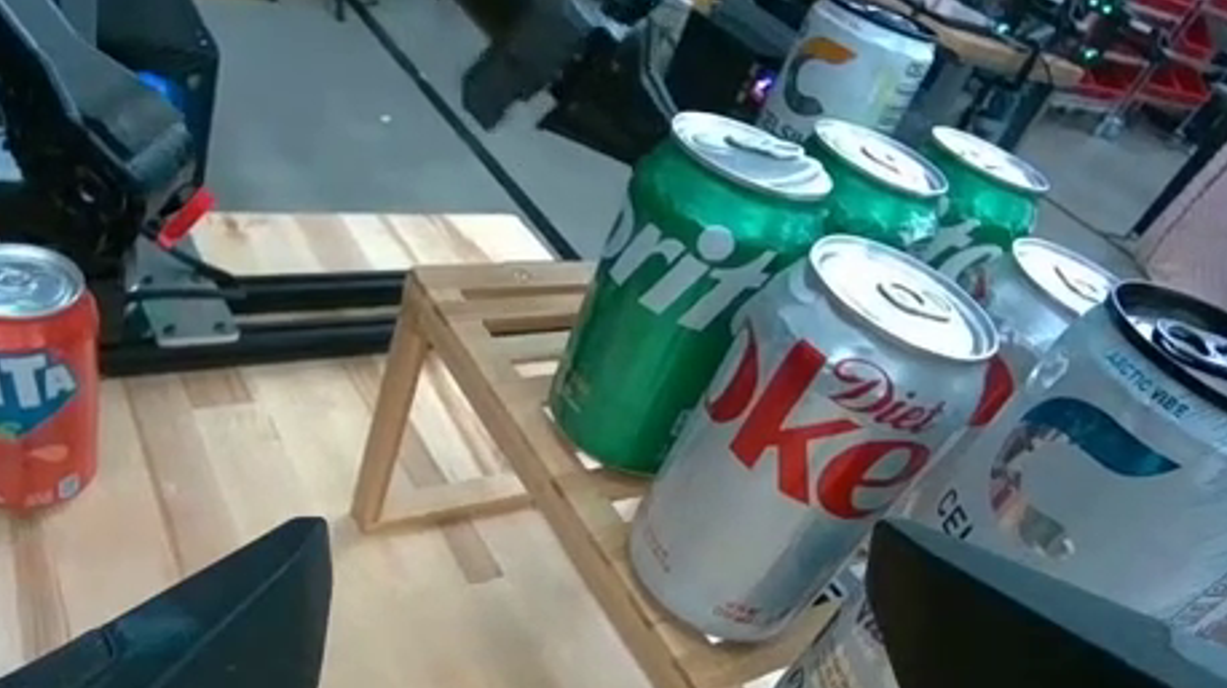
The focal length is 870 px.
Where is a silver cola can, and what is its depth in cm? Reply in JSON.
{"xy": [853, 370], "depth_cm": 21.5}
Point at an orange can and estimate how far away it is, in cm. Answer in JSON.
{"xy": [14, 317], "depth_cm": 36.1}
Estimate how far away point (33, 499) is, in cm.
41.9
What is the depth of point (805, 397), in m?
0.222
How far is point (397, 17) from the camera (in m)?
3.561
